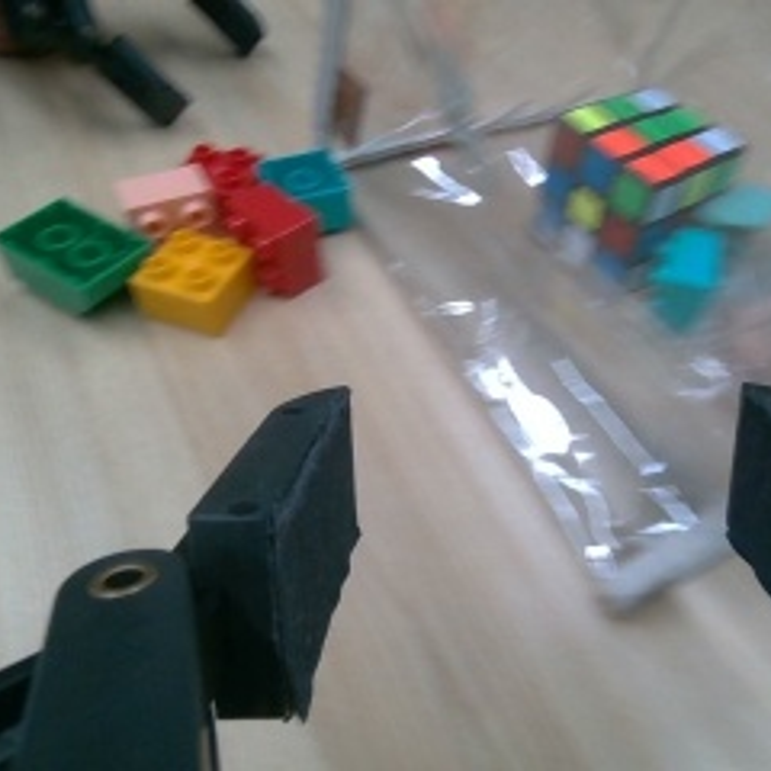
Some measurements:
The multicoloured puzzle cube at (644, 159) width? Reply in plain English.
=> About 6.0 cm.
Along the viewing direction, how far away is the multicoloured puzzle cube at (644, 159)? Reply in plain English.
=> It's roughly 25.9 cm from the lens.
